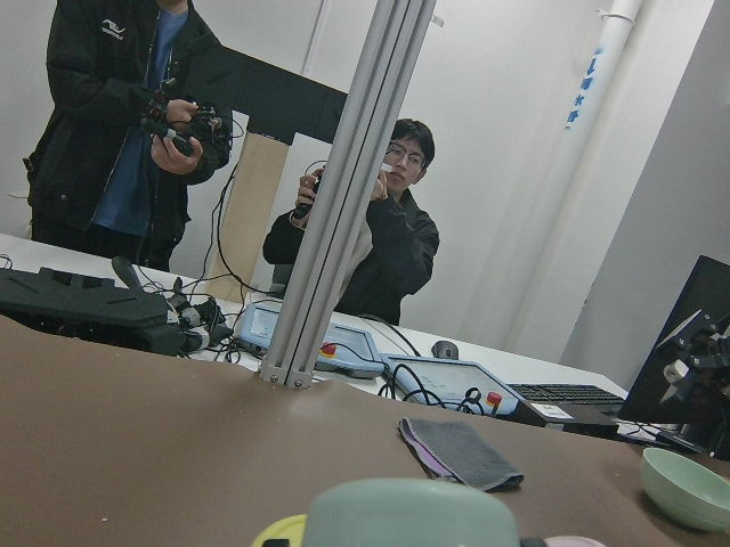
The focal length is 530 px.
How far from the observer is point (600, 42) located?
2318 millimetres

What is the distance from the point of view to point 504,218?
2812 millimetres

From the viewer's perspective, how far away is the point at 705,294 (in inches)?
35.51

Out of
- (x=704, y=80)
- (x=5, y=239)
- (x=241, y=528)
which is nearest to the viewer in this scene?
(x=241, y=528)

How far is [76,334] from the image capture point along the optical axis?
0.73 metres

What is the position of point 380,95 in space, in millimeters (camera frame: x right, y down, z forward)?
(17, -213, 623)

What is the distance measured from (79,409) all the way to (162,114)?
3.311 feet

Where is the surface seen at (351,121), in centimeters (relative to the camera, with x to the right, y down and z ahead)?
(-1.6, -18.4, 62.7)

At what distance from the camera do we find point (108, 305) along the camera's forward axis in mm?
717

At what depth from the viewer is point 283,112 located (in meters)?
1.17

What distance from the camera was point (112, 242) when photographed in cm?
152.8

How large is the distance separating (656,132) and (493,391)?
155.0 cm

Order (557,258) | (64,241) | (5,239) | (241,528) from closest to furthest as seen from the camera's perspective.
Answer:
(241,528)
(5,239)
(64,241)
(557,258)

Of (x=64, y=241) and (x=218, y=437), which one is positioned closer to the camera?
(x=218, y=437)

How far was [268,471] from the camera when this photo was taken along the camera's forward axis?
51.8 centimetres

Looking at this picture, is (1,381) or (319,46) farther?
(319,46)

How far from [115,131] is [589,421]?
4.520 ft

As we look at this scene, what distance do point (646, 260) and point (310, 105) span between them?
176.4 cm

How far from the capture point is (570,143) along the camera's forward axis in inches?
94.65

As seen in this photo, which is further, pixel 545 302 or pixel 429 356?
pixel 545 302

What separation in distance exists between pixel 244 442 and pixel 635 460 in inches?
25.30

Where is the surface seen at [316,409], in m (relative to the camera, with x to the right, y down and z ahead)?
(-0.062, 0.167, 0.667)

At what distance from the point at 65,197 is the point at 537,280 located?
2.02m
